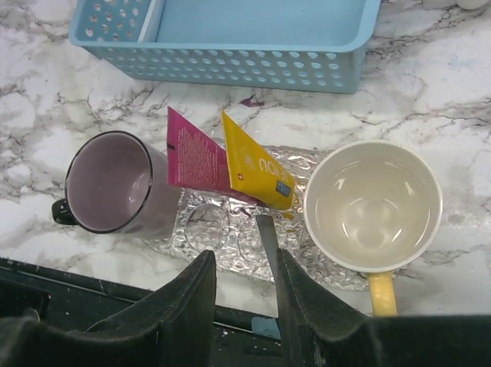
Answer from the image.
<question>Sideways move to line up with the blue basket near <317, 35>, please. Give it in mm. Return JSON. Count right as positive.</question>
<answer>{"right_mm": 66}</answer>
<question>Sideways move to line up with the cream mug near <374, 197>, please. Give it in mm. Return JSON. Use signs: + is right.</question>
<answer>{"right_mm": 103}</answer>
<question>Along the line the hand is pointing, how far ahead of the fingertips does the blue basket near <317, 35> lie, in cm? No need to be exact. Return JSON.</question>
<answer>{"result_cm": 28}</answer>
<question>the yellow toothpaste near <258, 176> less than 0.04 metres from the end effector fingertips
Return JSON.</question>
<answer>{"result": false}</answer>
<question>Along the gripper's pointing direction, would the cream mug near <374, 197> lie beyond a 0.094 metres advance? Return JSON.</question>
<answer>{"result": true}</answer>
